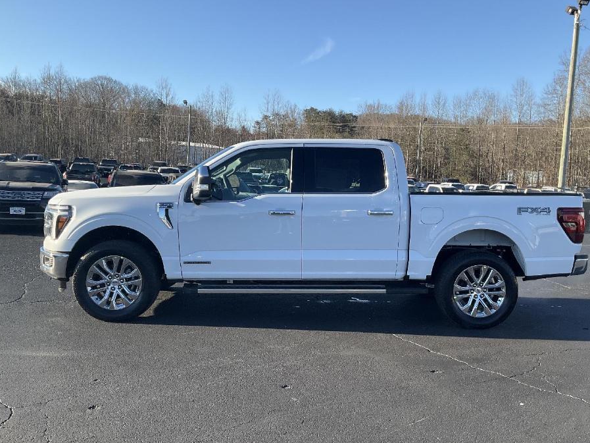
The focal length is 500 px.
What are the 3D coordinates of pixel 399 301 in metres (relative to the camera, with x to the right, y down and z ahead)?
(1.49, 1.15, 7.14)

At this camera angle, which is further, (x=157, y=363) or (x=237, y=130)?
(x=237, y=130)

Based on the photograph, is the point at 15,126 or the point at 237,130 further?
the point at 15,126

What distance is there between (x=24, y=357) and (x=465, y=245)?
15.7 ft

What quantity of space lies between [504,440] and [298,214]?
3051mm

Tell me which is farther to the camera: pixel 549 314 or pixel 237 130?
pixel 237 130

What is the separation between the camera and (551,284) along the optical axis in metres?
8.63

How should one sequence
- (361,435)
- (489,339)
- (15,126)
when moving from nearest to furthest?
(361,435) < (489,339) < (15,126)

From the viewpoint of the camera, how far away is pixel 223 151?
5846mm

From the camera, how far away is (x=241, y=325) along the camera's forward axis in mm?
5831

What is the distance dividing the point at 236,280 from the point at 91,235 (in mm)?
1755

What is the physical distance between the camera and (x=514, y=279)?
227 inches

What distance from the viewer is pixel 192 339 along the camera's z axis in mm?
5309

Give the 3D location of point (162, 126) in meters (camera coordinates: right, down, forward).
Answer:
(-15.83, -11.38, 60.48)

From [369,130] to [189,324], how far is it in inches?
2095

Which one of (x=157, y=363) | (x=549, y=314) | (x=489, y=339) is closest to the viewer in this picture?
(x=157, y=363)

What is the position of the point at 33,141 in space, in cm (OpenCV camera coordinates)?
(-3169, -967, 6207)

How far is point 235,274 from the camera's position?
5697 millimetres

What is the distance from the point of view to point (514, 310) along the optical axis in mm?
6836

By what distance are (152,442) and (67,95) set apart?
67.9 metres

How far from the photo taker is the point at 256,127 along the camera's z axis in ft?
153

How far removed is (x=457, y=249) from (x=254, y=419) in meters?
3.50

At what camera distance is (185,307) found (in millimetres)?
6590
